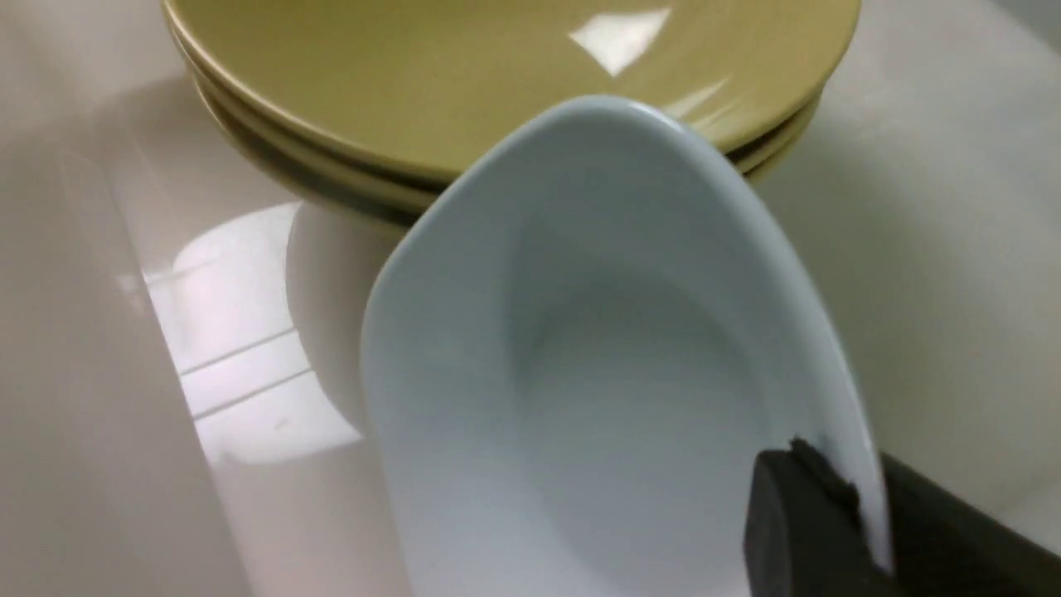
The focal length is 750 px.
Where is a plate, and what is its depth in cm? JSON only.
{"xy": [403, 80], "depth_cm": 30.4}
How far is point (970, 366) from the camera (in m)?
0.307
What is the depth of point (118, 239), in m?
0.326
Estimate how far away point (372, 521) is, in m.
0.265
